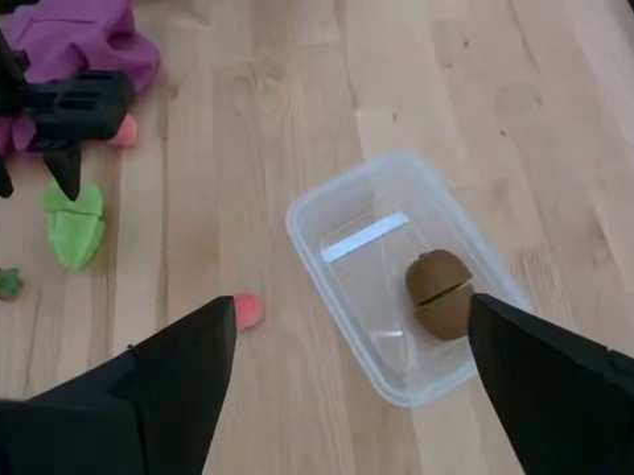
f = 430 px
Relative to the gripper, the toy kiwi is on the right.
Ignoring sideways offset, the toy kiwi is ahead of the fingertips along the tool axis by 18.5cm.
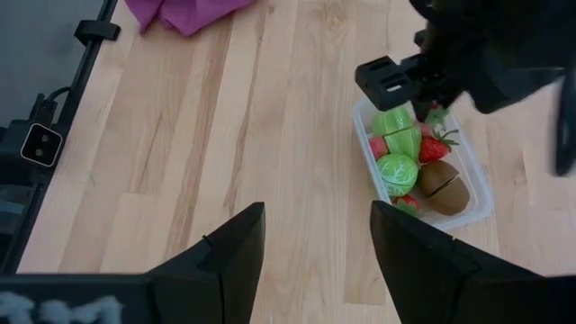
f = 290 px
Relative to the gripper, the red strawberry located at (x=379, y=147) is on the right.
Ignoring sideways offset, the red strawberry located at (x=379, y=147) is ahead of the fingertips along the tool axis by 24.6cm.
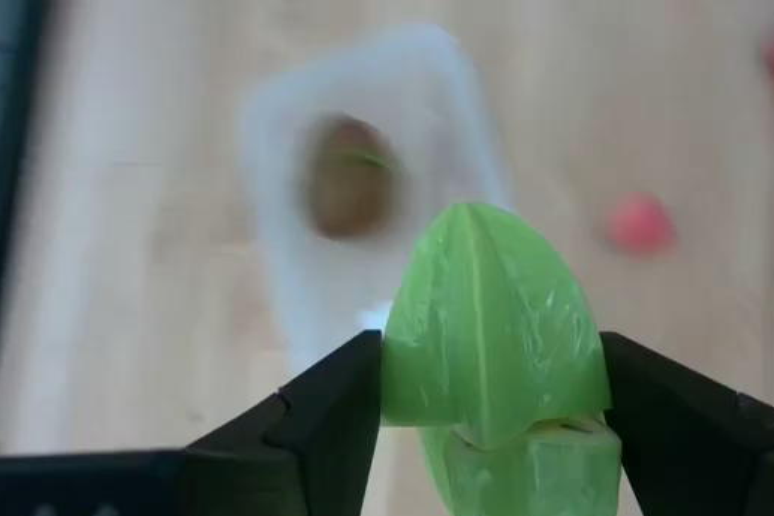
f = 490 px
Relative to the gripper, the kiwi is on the left.
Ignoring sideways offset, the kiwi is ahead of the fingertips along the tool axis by 15.0cm.
